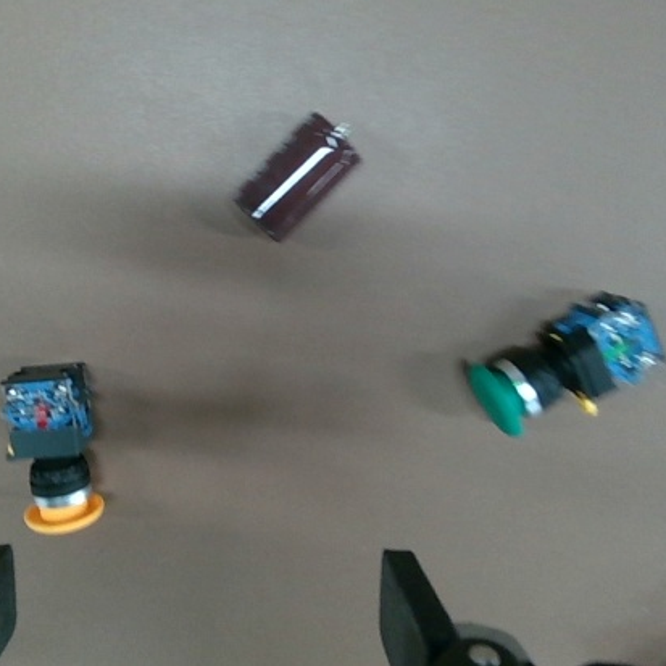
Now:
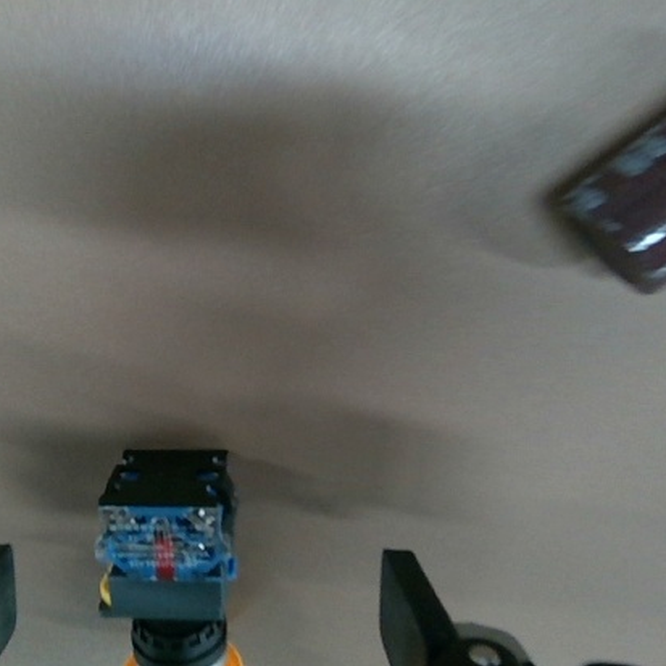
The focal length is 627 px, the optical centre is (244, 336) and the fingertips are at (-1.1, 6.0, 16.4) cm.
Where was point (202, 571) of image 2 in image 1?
[63, 422]
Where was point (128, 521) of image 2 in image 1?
[17, 393]
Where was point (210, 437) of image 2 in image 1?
[72, 353]
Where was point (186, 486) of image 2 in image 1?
[52, 374]
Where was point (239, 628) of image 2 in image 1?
[105, 484]
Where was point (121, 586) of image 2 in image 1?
[17, 438]
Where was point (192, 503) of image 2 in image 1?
[52, 379]
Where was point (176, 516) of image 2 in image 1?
[44, 388]
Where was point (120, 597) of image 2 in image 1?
[17, 446]
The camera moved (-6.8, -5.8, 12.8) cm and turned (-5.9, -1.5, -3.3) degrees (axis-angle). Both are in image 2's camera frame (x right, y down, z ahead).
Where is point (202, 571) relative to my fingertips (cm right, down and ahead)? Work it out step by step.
In image 1: (63, 422)
Lens distortion: small
Corrected for the turn = (63, 422) rotated by (5.9, 1.5, 3.3) degrees = (79, 347)
Shift in y = 347 - 571 = -224 px
Pixels from centre = 347 - 336 = 11 px
Depth = (focal length * move down - pixels from centre * move ahead) / shift = (627 * (-5.8) - 11 * 12.8) / (-224) = (-3636.6 - 140.8) / (-224) = -3777.4 / (-224) = 16.9 cm
Right of the camera = (x - centre x) * depth / focal length = (202 - 244) * 16.9 / 627 = -1.1 cm
Down from the camera = (y - centre y) * depth / focal length = (571 - 336) * 16.9 / 627 = 6.3 cm
From the fingertips = (right, down, depth) - fingertips = (-1.1, 6.3, 16.9) - (-1.1, 6.0, 16.4) = (0.0, 0.3, 0.5) cm
Between the fingers? yes
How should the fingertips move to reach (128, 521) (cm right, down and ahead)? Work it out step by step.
In image 1: (17, 393)
Lens distortion: small
Corrected for the turn = (17, 393) rotated by (5.9, 1.5, 3.3) degrees = (35, 316)
Shift in y = 316 - 521 = -205 px
Pixels from centre = 316 - 336 = -20 px
Depth = (focal length * move down - pixels from centre * move ahead) / shift = (627 * (-5.8) - (-20) * 12.8) / (-205) = (-3636.6 - (-256)) / (-205) = -3380.6 / (-205) = 16.5 cm
Right of the camera = (x - centre x) * depth / focal length = (128 - 244) * 16.5 / 627 = -3.1 cm
Down from the camera = (y - centre y) * depth / focal length = (521 - 336) * 16.5 / 627 = 4.9 cm
From the fingertips = (right, down, depth) - fingertips = (-3.1, 4.9, 16.5) - (-1.1, 6.0, 16.4) = (-2.0, -1.1, 0.1) cm
Between the fingers? maybe
